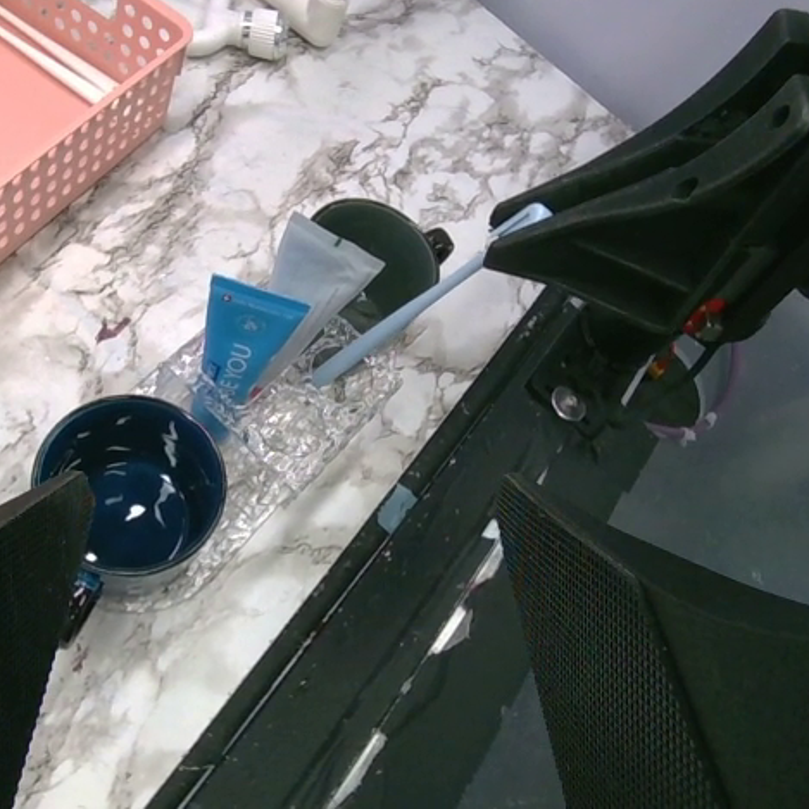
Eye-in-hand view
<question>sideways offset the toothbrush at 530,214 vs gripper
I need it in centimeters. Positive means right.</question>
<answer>9.1</answer>
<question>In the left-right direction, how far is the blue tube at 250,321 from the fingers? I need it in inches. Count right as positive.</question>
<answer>-1.1</answer>
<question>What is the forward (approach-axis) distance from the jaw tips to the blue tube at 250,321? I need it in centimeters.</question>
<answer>15.1</answer>
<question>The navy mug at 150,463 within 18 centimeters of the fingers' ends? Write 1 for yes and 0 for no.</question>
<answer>0</answer>
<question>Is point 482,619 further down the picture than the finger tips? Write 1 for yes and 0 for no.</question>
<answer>1</answer>
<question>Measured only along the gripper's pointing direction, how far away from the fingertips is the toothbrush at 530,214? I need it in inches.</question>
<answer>6.1</answer>
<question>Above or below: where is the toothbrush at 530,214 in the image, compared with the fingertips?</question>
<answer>above</answer>
